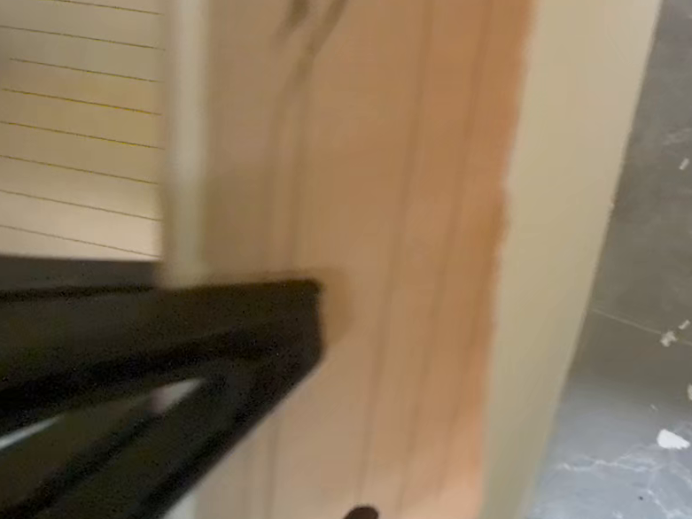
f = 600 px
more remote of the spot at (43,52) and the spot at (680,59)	spot at (43,52)
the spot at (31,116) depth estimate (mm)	277
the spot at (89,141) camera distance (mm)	265
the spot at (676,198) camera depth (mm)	175
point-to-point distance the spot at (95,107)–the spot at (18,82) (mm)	36
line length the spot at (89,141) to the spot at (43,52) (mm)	40
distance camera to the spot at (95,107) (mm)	265
